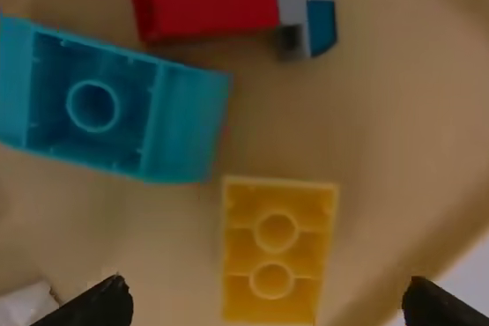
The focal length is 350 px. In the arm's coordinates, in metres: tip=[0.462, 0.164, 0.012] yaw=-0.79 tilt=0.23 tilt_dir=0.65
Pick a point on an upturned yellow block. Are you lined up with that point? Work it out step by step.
Upturned yellow block: at (276, 252)
Going straight down, the gripper lands at: (264, 279)
Error right in the picture ≈ 0.003 m
Error up in the picture ≈ 0.009 m
Picture right, in the arm's axes = (cos(yaw), sin(yaw)) = (cos(-0.79), sin(-0.79)) = (0.704, -0.710)
Picture up, in the arm's axes = (-sin(yaw), cos(yaw)) = (0.710, 0.704)
Move = error right * picture right + error up * picture up = 0.003 * (0.704, -0.710) + 0.009 * (0.710, 0.704) = (0.009, 0.004) m
New position = tip + move = (0.462, 0.164) + (0.009, 0.004) = (0.471, 0.168) m
Length of the move = sqrt(0.009^2 + 0.004^2) = 0.010 m
Lined up (within 0.02 m)? 0.010 < 0.02, so yes
